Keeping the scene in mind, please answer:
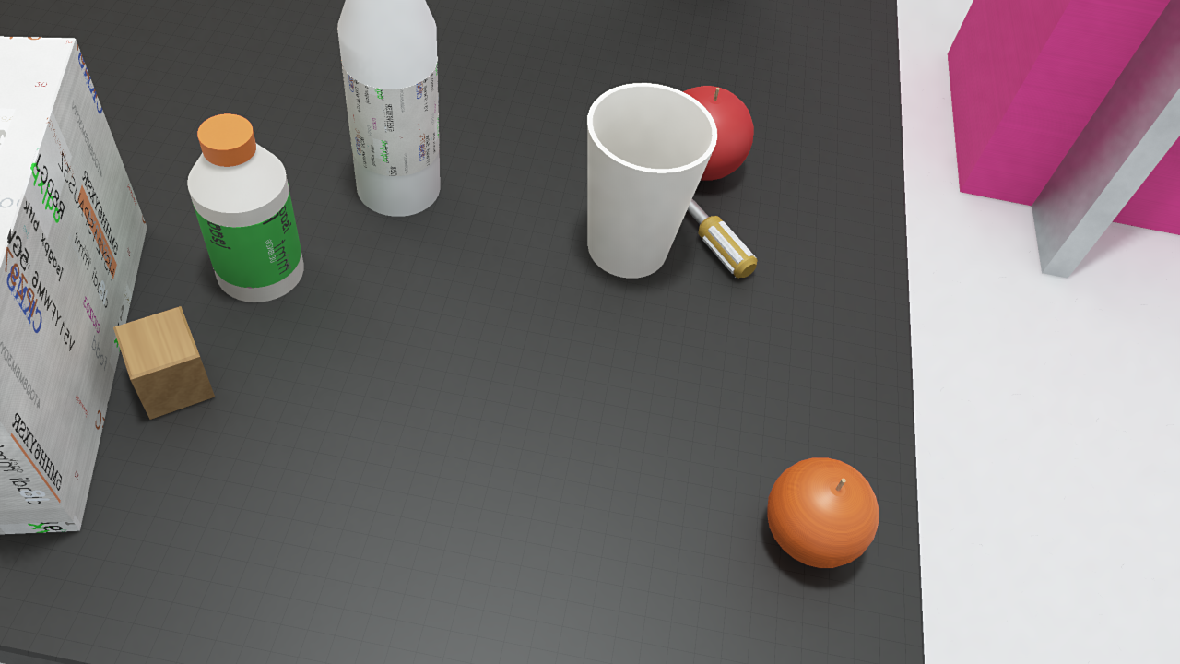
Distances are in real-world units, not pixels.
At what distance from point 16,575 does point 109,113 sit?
0.362m

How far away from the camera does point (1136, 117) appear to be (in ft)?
4.484

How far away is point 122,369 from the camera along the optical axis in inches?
23.54

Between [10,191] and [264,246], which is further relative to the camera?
[264,246]

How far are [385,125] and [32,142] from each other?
205 mm

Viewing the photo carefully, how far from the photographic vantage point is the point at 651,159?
0.673m

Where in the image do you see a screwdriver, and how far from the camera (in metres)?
[724, 243], 0.688 metres

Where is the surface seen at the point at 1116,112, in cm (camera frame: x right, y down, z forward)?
(77.0, -32.0, 142.6)

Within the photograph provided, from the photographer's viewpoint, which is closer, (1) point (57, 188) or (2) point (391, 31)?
(1) point (57, 188)

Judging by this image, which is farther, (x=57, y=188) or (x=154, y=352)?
(x=154, y=352)

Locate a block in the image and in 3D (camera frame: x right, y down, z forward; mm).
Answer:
(163, 362), at (-241, 17, 551)

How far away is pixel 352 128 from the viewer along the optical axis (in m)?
0.647

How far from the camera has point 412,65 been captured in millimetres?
596

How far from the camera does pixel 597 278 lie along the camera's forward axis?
681mm

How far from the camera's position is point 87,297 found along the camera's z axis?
0.551 m

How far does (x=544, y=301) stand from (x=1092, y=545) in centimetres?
98.3

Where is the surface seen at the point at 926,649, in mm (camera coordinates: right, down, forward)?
(407, 384, 1179)

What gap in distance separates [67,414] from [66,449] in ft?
0.061

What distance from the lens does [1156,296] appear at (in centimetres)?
157.2
